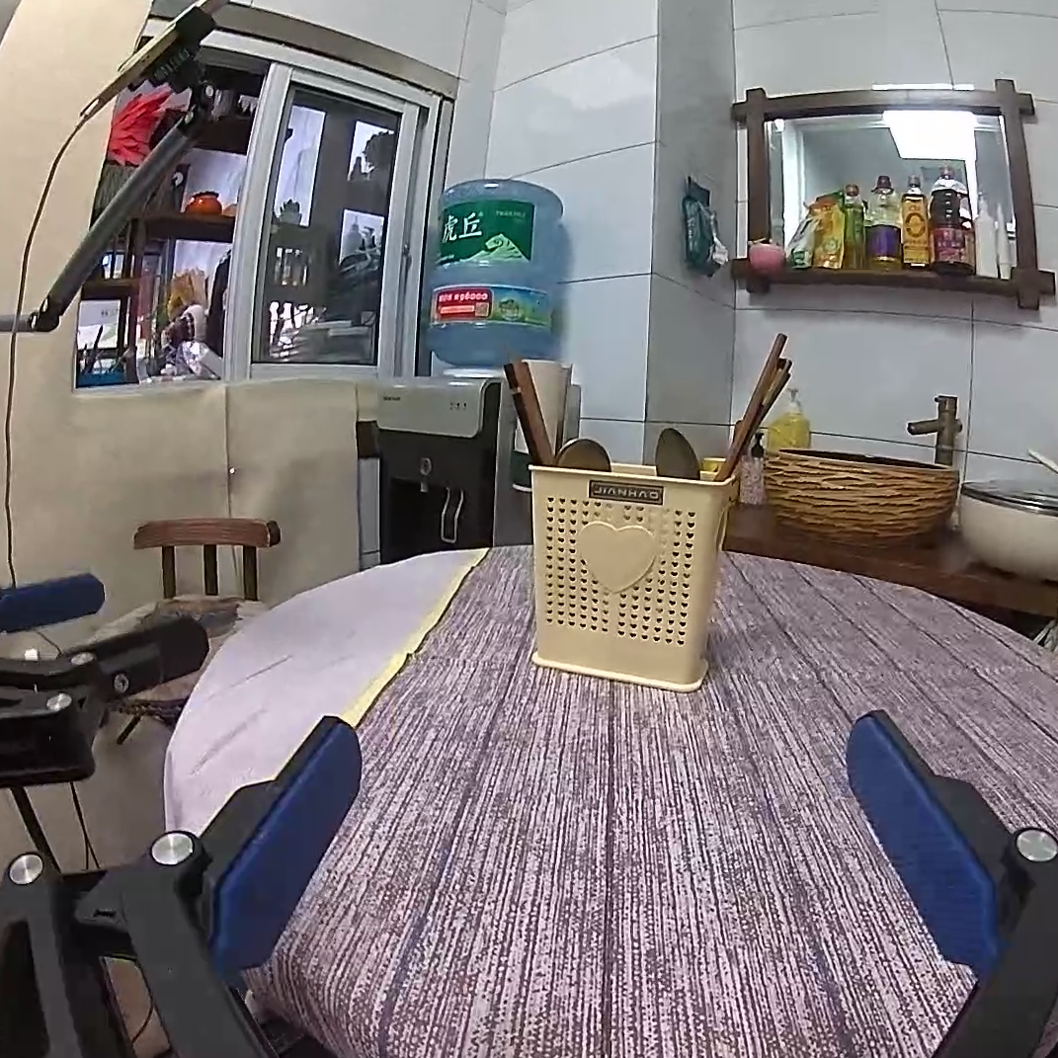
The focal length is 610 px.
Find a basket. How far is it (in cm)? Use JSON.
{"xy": [627, 549], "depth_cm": 42.5}
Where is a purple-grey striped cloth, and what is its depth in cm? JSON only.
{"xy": [621, 924], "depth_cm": 21.4}
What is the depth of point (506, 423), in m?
1.069
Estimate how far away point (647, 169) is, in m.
1.062
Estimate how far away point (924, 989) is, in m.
0.163
